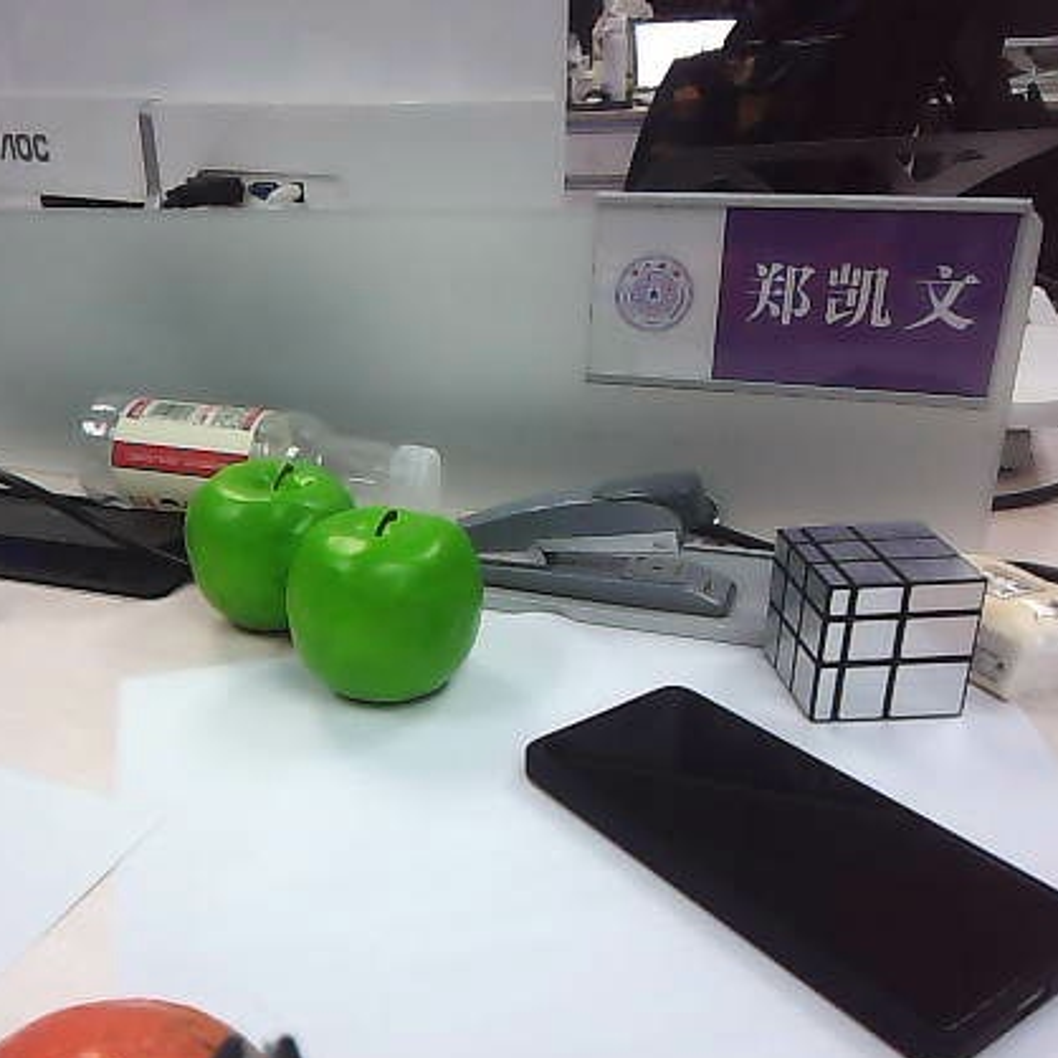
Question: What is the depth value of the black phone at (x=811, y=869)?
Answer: 14 inches or so.

